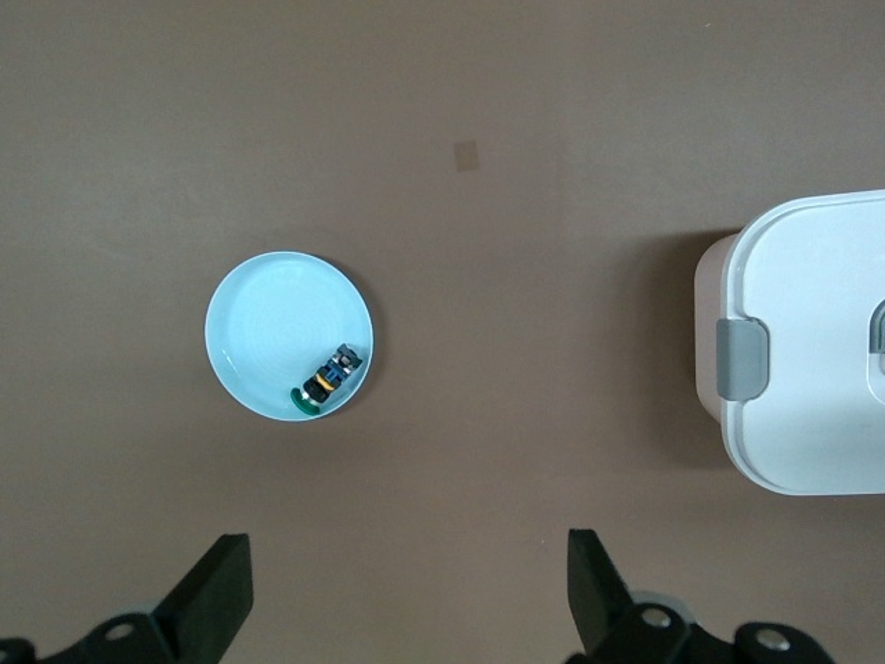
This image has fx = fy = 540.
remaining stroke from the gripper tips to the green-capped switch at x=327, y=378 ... 40 centimeters
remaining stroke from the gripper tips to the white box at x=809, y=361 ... 25 centimeters
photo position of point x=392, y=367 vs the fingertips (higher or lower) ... higher
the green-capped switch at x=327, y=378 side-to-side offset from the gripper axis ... left by 12 centimeters
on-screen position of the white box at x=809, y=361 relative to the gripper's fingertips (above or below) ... above
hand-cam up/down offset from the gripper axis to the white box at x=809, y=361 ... up by 2 centimeters
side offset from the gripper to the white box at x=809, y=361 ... right by 29 centimeters
